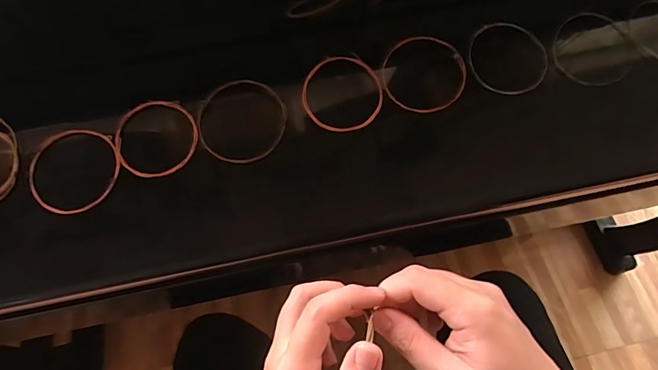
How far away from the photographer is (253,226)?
6.107ft

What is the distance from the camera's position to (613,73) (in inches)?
14.98

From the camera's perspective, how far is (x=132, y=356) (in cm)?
101.6

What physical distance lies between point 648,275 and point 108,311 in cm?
139.7

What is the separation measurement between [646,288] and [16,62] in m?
1.416

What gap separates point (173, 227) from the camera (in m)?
2.147

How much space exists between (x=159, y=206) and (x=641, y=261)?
195.2 centimetres

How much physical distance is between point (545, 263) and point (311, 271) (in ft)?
1.995

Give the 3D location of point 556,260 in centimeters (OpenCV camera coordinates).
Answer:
(59.1, 19.5, 105.9)

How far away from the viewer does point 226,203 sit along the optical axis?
1947 mm

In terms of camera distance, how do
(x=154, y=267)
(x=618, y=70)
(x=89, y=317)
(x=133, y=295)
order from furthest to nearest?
(x=154, y=267)
(x=133, y=295)
(x=89, y=317)
(x=618, y=70)

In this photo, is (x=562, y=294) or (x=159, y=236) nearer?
(x=562, y=294)

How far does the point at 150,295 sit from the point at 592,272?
1219 millimetres

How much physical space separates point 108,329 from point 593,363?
1.175m

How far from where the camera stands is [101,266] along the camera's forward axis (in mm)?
2030

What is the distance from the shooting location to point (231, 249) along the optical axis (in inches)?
77.07

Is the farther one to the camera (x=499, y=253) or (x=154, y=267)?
(x=154, y=267)

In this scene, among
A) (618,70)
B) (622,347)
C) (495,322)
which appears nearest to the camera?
(495,322)

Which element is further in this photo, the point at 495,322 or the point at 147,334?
the point at 147,334

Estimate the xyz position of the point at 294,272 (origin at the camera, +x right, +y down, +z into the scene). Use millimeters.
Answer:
(-89, 228, 1059)

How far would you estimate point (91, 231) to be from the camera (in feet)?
6.492

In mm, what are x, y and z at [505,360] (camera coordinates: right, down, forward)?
(94, 93, 217)

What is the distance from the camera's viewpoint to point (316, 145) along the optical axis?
1.462 meters
